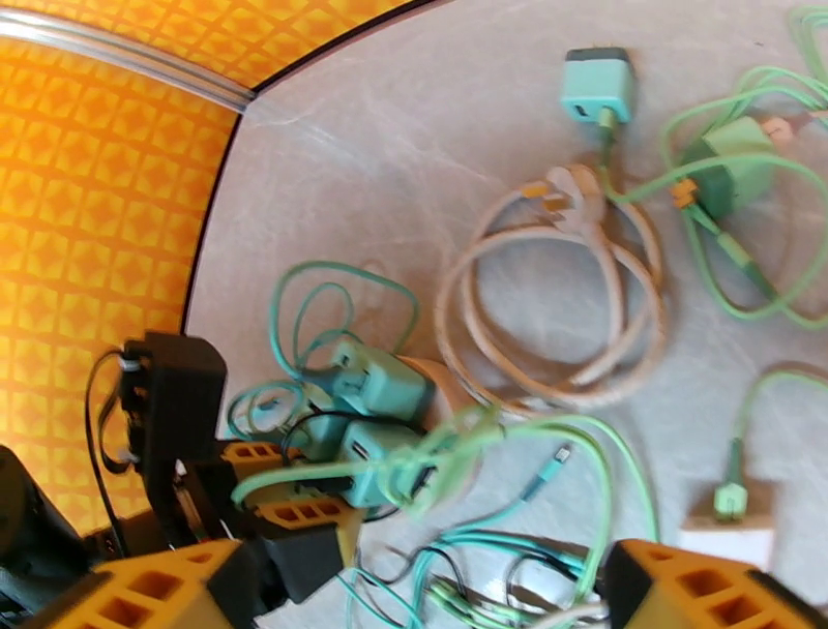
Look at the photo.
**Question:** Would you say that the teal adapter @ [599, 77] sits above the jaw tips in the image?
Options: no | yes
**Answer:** yes

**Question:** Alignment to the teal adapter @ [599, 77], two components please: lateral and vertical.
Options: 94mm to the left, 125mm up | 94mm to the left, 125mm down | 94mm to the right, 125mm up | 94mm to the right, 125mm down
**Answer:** 94mm to the right, 125mm up

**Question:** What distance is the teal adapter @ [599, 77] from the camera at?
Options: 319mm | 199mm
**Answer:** 199mm

